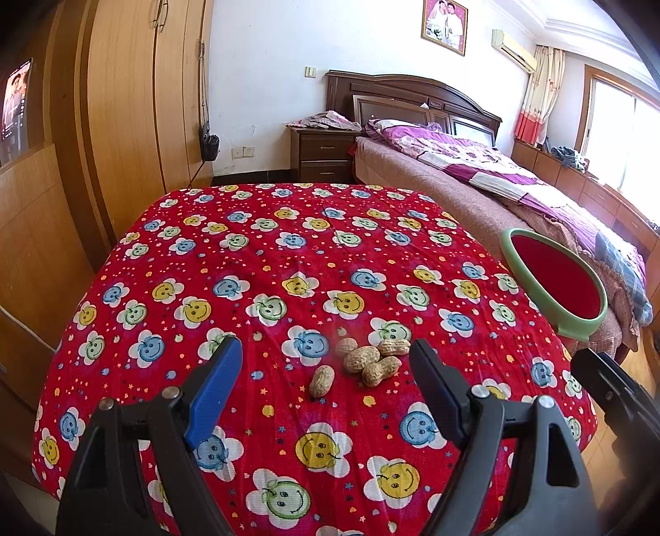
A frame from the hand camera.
Let me know the depth of the surface at (224, 366). (Unit: meters)
0.088

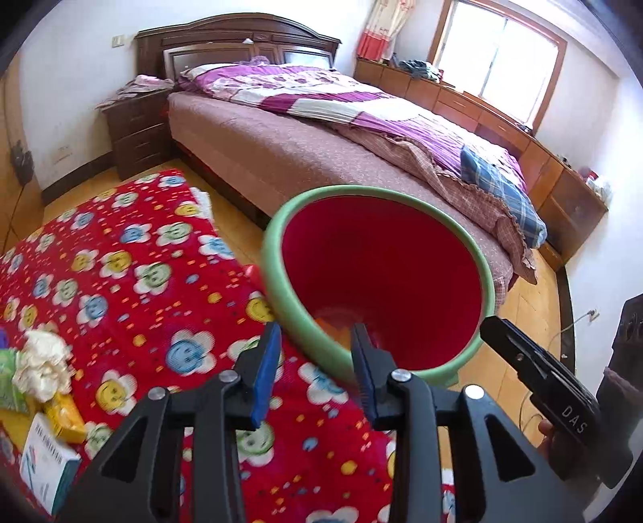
Let me know the depth of the surface at (255, 164). (Unit: meters)
0.809

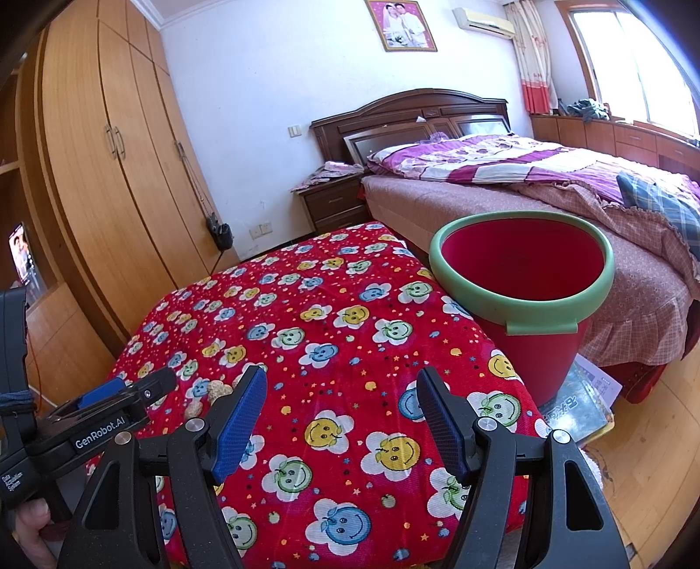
Let me know the depth of the surface at (229, 173). (Unit: meters)
1.776

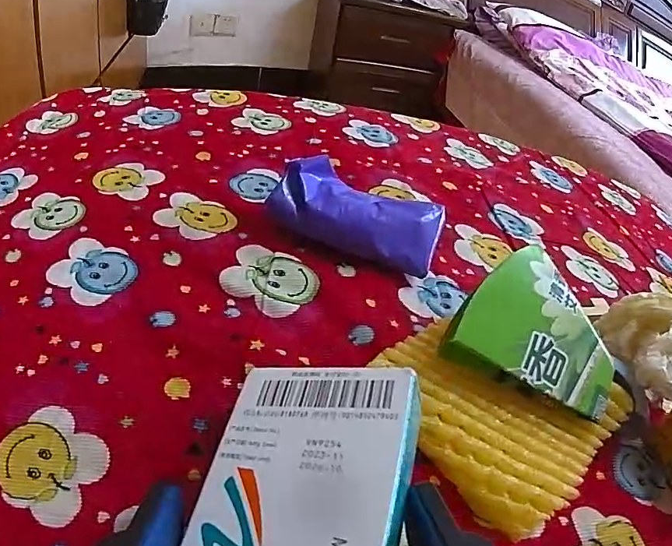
Let me know the depth of the surface at (485, 116). (Unit: meters)
1.362

